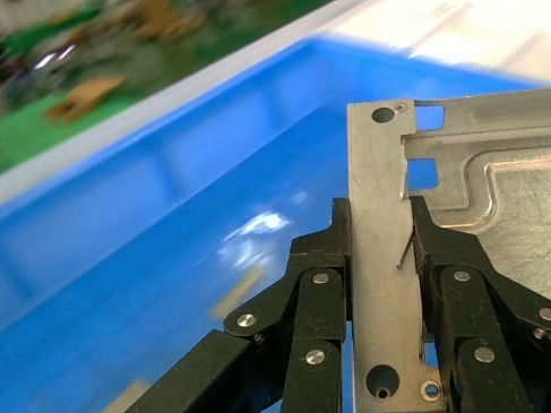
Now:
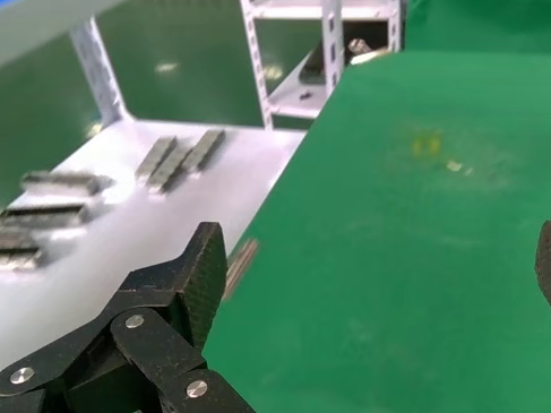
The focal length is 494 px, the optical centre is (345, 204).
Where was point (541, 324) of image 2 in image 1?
out of view
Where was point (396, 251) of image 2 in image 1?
out of view
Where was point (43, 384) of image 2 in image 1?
on the gripper
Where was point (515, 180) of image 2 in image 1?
out of view
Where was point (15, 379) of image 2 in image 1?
on the gripper
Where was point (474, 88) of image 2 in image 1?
out of view
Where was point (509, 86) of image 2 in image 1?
out of view
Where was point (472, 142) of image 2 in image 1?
out of view
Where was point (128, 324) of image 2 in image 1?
on the gripper
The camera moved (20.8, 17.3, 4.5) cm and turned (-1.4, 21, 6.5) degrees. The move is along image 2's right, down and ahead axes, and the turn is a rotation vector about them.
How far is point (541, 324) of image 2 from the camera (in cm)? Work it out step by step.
In image 1: out of view, so can't triangulate
Depth ≈ 41.0 cm
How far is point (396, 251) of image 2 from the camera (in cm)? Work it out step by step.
In image 1: out of view, so can't triangulate
Depth ≈ 48.9 cm
